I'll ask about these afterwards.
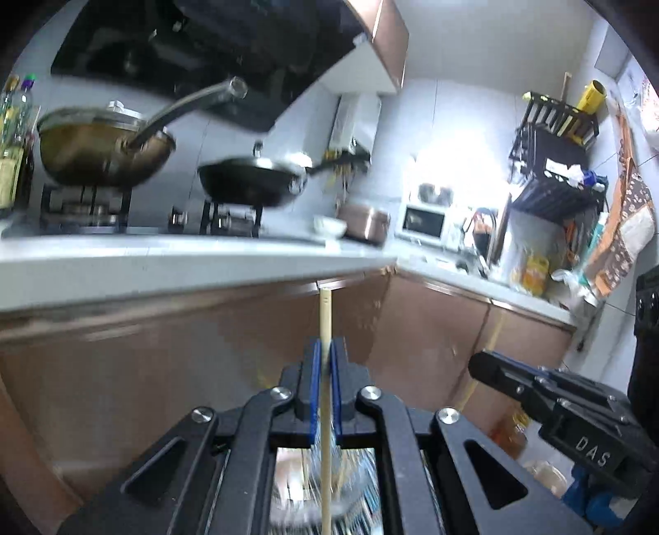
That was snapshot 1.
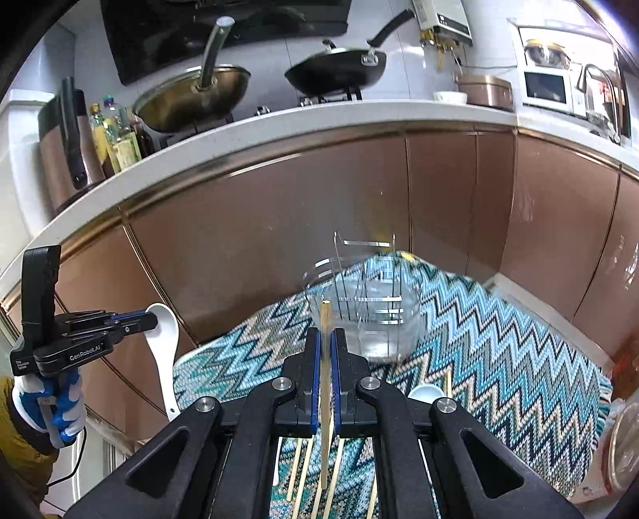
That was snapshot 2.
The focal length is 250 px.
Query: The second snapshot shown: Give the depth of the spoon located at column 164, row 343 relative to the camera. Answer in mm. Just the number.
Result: 209
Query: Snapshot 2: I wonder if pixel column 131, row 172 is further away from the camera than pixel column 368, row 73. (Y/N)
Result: N
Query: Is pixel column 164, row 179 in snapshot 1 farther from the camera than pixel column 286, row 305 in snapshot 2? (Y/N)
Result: Y
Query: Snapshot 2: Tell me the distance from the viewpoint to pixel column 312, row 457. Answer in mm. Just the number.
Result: 232
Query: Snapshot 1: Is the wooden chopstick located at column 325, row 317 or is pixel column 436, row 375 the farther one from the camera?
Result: pixel column 436, row 375
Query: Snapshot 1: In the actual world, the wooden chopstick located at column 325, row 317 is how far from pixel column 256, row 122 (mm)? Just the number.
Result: 956
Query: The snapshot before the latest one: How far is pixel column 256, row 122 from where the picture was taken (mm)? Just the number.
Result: 807
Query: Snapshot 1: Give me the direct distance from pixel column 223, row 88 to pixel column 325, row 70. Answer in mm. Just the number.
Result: 787
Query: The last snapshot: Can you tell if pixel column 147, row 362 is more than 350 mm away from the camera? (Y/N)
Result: Y
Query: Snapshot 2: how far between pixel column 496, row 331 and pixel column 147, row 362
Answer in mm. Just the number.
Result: 726
